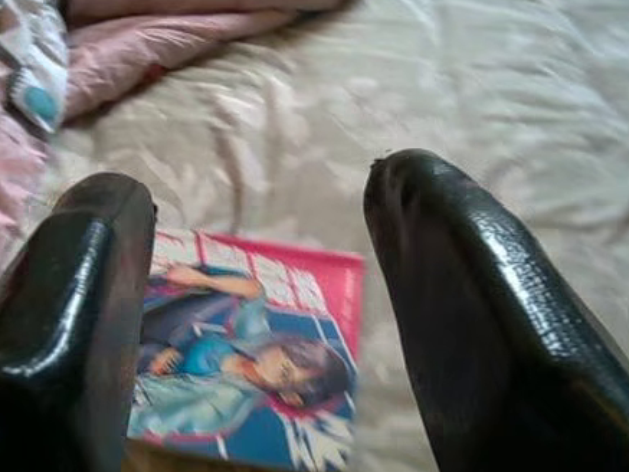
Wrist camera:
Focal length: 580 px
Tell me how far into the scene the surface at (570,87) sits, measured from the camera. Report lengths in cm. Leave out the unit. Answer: 56.7
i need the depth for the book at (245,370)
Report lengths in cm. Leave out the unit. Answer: 31.9
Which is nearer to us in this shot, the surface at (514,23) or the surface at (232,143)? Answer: surface at (232,143)
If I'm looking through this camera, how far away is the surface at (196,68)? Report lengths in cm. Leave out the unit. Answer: 53.2
